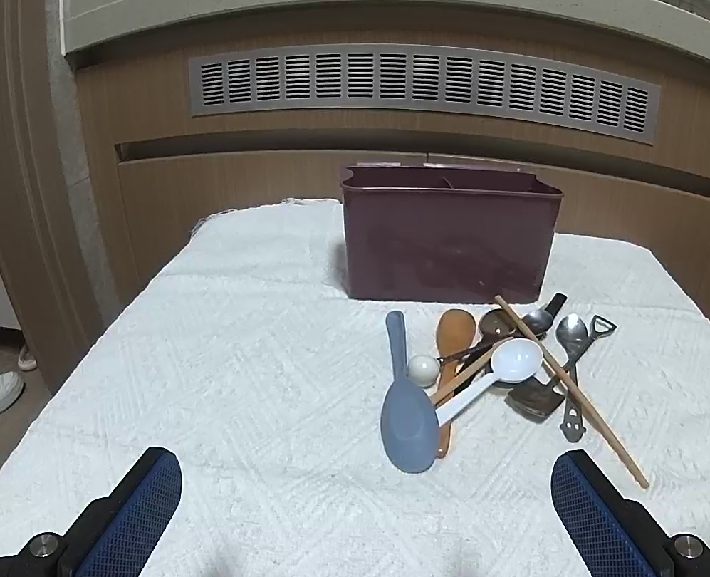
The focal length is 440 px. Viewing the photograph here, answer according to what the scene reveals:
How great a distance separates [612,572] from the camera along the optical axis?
64 millimetres

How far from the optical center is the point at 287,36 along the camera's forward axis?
0.449 meters

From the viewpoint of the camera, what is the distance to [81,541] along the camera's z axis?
0.203 feet

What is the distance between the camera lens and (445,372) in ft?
0.940

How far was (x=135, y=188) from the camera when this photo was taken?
57.0 centimetres

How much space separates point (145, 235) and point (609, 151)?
0.647 metres

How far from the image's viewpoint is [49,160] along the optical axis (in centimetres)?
46.7

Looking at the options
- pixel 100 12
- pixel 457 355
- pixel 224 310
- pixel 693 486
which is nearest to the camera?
pixel 693 486

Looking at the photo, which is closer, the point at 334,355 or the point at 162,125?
the point at 334,355

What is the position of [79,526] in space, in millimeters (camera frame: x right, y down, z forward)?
(-56, 47, 66)

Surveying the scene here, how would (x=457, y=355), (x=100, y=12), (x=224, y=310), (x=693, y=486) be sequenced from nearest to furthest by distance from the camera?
(x=693, y=486) < (x=457, y=355) < (x=224, y=310) < (x=100, y=12)

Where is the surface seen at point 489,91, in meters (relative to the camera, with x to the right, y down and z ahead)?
(0.150, -0.226, 0.446)

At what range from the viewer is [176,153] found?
1.795ft

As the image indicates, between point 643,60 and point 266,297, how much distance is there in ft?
1.659

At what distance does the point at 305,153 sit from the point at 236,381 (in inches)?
12.80

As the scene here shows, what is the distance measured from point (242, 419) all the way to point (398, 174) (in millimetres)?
254

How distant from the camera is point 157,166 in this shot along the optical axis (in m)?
0.550

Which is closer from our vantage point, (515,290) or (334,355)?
(334,355)

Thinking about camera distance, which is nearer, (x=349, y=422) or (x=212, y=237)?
(x=349, y=422)

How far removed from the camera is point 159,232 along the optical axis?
0.601 m

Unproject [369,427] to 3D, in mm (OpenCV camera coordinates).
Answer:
(9, 84, 256)

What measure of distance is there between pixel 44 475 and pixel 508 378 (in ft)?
1.034

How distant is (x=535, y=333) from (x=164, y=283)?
1.141 ft
